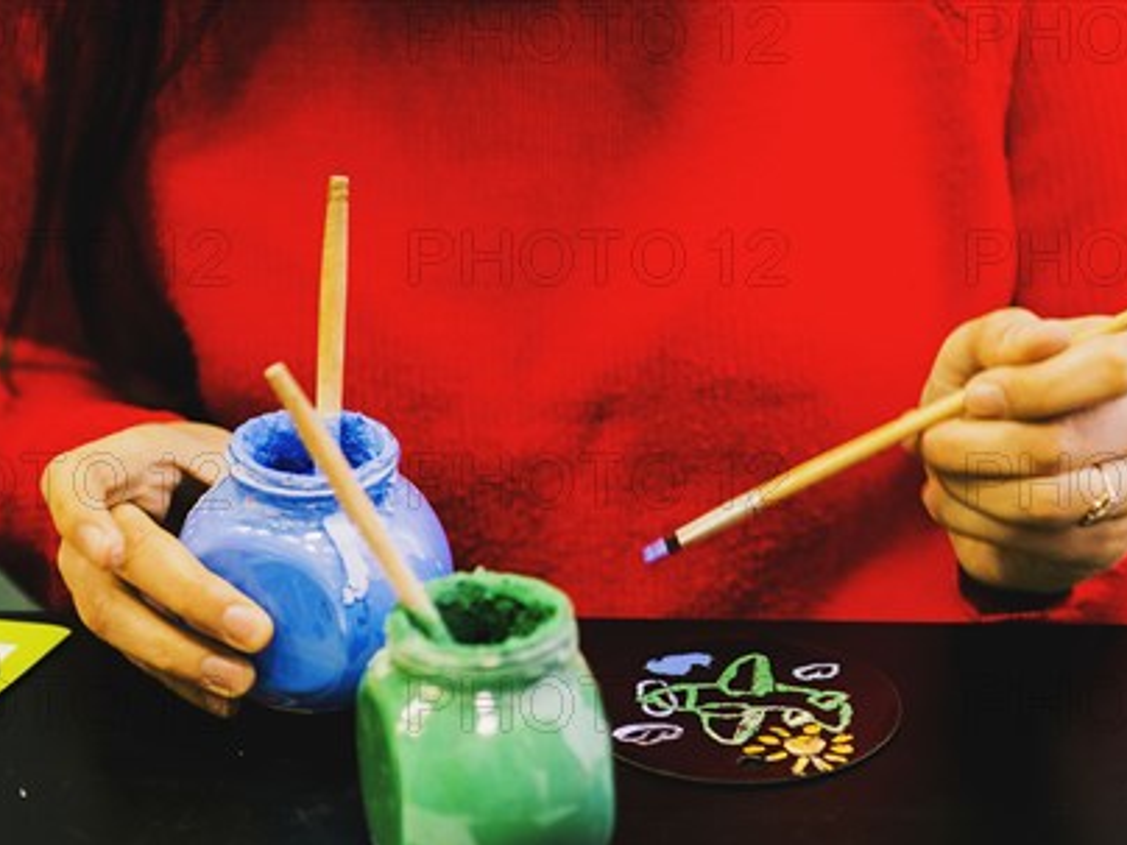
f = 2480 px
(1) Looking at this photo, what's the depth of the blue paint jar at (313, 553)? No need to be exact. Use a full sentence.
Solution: The distance between the camera and the blue paint jar at (313, 553) comes out to 75 cm.
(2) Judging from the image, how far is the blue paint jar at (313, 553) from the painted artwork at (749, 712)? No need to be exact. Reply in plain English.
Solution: Straight-line distance, the blue paint jar at (313, 553) to the painted artwork at (749, 712): 15 cm.
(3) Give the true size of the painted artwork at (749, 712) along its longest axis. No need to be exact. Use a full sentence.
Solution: Judging from the image, the painted artwork at (749, 712) is about 9 cm long.
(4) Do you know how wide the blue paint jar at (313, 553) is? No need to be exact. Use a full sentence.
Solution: Edge to edge, the blue paint jar at (313, 553) spans 7 cm.
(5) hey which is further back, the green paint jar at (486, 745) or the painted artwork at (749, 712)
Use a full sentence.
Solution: Of the pair the green paint jar at (486, 745) and the painted artwork at (749, 712), the one farther out is the painted artwork.
